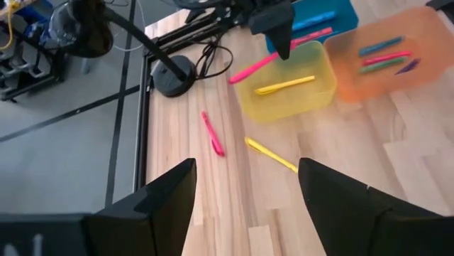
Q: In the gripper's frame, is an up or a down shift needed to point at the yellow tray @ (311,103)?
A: down
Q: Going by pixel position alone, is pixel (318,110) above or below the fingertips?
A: above
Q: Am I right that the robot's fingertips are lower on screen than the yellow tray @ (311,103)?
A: yes
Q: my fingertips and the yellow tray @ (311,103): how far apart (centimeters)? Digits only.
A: 38.7
